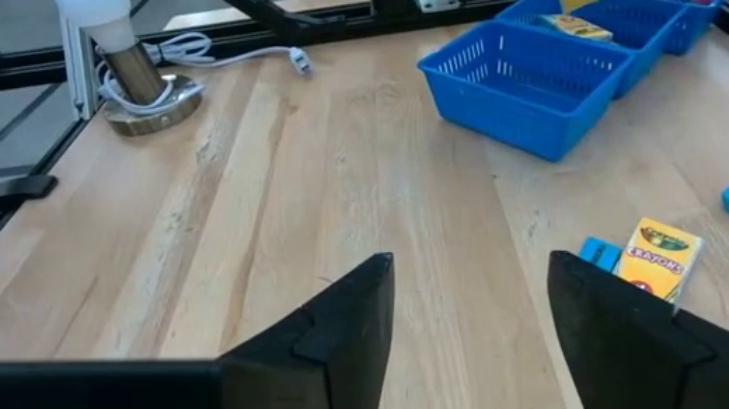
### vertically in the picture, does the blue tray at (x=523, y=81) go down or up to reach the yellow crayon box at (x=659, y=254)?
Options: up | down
down

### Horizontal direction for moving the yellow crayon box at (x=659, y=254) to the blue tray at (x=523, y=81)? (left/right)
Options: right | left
left

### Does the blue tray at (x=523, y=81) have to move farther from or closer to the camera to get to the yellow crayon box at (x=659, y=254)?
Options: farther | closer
closer

